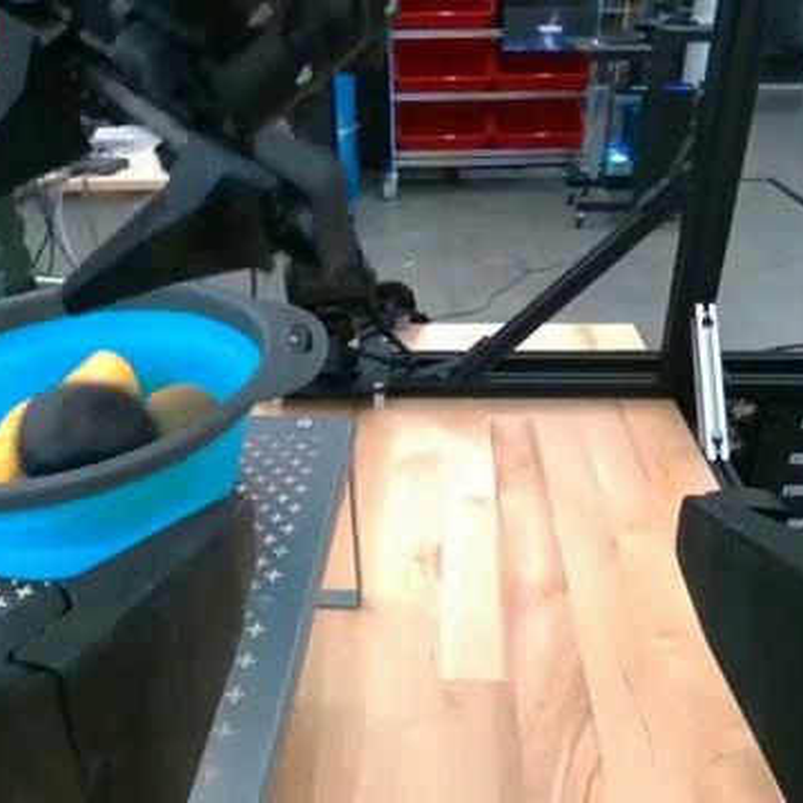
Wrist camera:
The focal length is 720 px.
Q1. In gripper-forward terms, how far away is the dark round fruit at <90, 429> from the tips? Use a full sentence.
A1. Measured along the approach axis, the fingertips are short of the dark round fruit at <90, 429> by 18 cm.

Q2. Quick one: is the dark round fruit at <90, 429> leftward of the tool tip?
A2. Yes.

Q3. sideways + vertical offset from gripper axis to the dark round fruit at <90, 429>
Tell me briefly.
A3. It's 14 cm to the left and 5 cm down.

